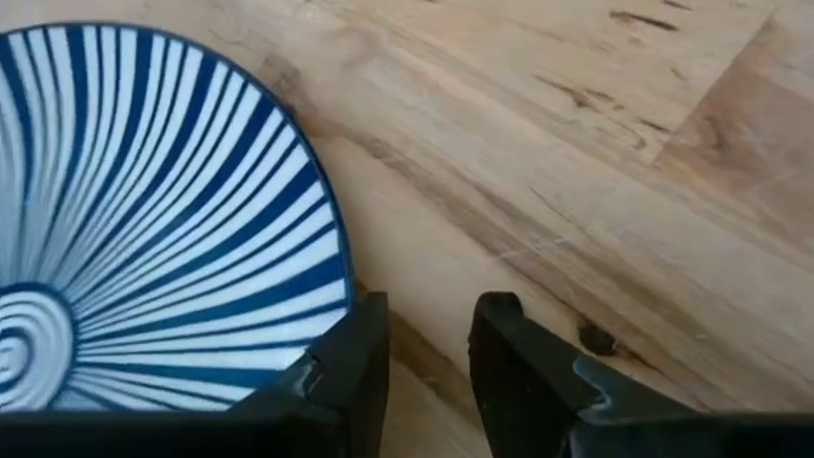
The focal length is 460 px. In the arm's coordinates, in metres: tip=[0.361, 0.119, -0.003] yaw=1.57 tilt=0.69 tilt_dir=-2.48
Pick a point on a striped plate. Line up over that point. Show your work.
Striped plate: pixel (143, 268)
Spot straight below the gripper: (438, 310)
Gap right in the picture ≈ -0.083 m
Gap up in the picture ≈ 0.012 m
Picture right, in the arm's axes = (cos(yaw), sin(yaw)) = (cos(1.57), sin(1.57)) = (0.001, 1.000)
Picture up, in the arm's axes = (-sin(yaw), cos(yaw)) = (-1.000, 0.001)
Move = gap right × picture right + gap up × picture up = -0.083 × (0.001, 1.000) + 0.012 × (-1.000, 0.001) = (-0.012, -0.083) m
Goal = tip + move = (0.361, 0.119) + (-0.012, -0.083) = (0.349, 0.036) m
Length of the move = √((-0.012)² + (-0.083)²) = 0.084 m
Lined up already (within 0.02 m)? 0.084 ≥ 0.02, so no
